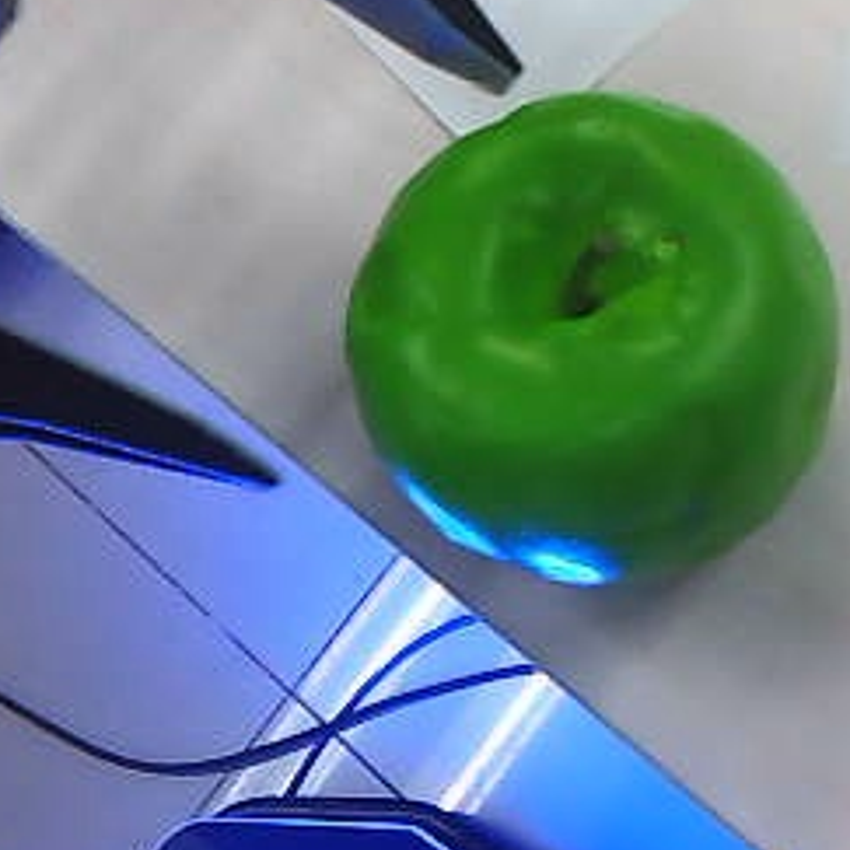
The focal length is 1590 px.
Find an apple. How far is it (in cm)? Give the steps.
Location: (592, 299)
Edge pixels: (378, 451), (813, 234)
Span in the image = sqrt((813 - 378)^2 + (451 - 234)^2) = 486 px
Physical span: about 7.4 cm
Distance = focal length * physical span / span in the image = 1590 * 7.4 / 486 = 24.2 cm
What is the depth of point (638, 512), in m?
0.233
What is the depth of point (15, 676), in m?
1.219
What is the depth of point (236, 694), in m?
1.153
